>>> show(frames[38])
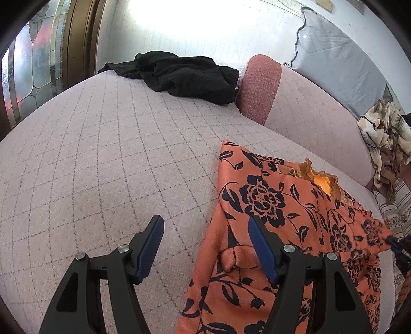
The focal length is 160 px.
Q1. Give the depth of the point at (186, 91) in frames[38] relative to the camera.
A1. Somewhere near 0.344 metres.

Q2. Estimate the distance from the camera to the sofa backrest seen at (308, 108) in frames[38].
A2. Around 0.395 metres.

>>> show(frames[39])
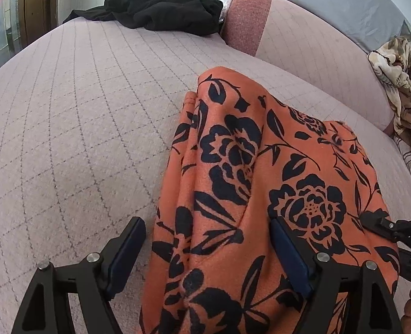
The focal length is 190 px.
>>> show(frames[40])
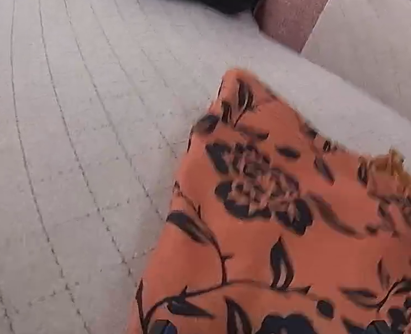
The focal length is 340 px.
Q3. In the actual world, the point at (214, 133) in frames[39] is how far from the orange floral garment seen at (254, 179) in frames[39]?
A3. 0.038 metres

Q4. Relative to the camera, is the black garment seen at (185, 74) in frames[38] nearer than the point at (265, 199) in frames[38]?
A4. No

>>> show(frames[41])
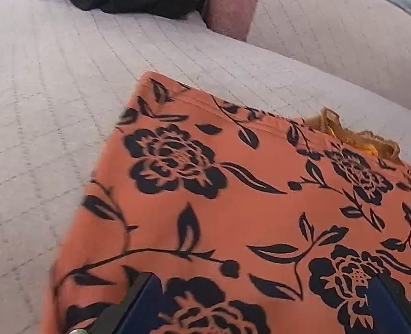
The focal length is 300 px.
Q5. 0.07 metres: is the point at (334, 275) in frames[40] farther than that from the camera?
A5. Yes

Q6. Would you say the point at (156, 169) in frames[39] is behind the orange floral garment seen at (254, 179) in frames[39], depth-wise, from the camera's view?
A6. Yes

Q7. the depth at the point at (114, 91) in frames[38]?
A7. The point at (114, 91) in frames[38] sits about 0.313 metres away.

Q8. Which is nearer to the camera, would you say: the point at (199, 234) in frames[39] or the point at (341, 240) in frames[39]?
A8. The point at (199, 234) in frames[39], by the look of it.

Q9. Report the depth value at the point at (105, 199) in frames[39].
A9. Estimated at 0.123 metres.

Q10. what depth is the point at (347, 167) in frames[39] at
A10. Its depth is about 0.152 metres.

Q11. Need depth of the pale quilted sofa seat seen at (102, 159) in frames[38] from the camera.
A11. Roughly 0.181 metres from the viewpoint.

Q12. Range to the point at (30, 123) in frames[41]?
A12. The depth is 0.239 metres.

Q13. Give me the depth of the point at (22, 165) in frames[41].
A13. The camera is 0.203 metres from the point at (22, 165) in frames[41].

